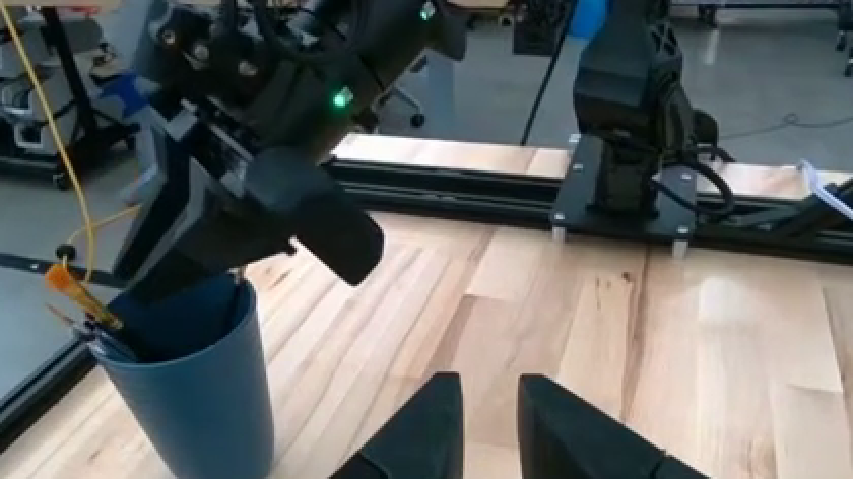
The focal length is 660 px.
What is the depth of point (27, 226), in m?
2.495
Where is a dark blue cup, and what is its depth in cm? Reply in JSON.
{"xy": [193, 396], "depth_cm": 33.2}
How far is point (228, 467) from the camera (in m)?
0.377
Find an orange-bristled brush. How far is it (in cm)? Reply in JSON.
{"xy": [82, 295], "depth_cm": 32.8}
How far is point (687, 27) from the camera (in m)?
3.960
